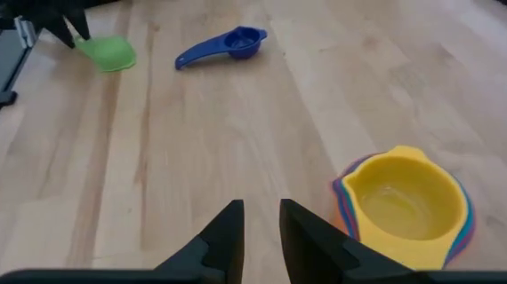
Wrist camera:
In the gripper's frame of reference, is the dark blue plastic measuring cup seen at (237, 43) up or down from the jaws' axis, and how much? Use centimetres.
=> 6.9 up
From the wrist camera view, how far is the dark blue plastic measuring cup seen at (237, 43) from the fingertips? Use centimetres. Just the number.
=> 33.5
